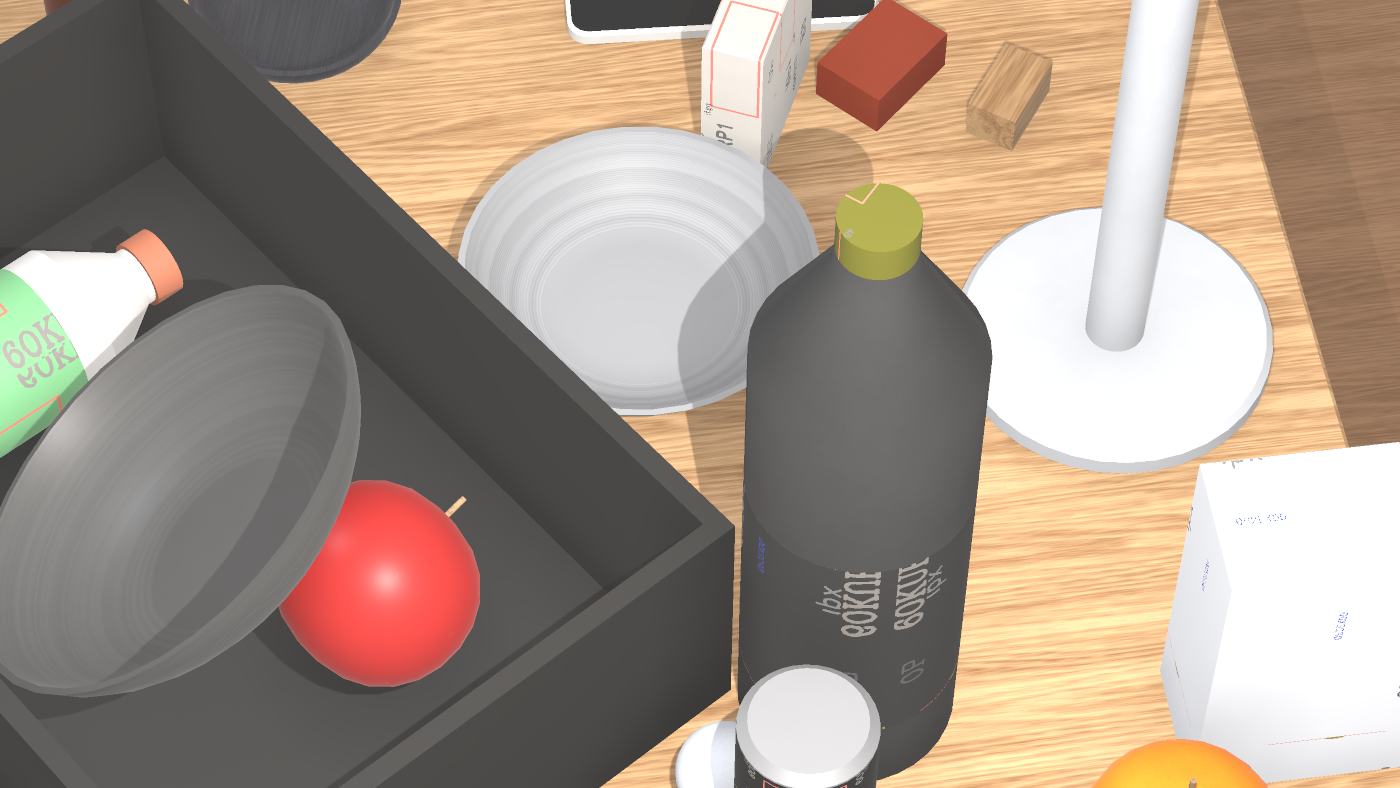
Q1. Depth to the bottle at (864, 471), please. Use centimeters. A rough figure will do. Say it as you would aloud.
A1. One hundred forty-three centimetres.

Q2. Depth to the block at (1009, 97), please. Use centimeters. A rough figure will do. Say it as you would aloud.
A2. One hundred seventy-nine centimetres.

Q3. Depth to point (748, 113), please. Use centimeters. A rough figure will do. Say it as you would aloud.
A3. One hundred seventy-four centimetres.

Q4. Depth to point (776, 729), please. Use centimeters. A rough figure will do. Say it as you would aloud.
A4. One hundred forty-six centimetres.

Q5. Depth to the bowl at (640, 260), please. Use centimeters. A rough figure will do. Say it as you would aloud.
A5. One hundred seventy-five centimetres.

